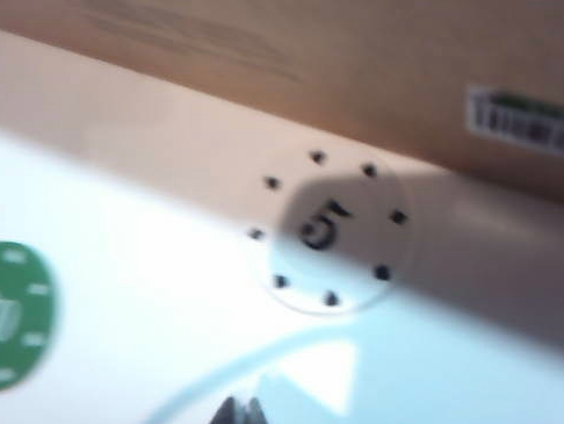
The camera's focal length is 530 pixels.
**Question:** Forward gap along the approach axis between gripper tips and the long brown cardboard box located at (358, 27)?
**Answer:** 0.4 in

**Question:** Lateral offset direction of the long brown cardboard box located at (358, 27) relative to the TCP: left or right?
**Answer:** right

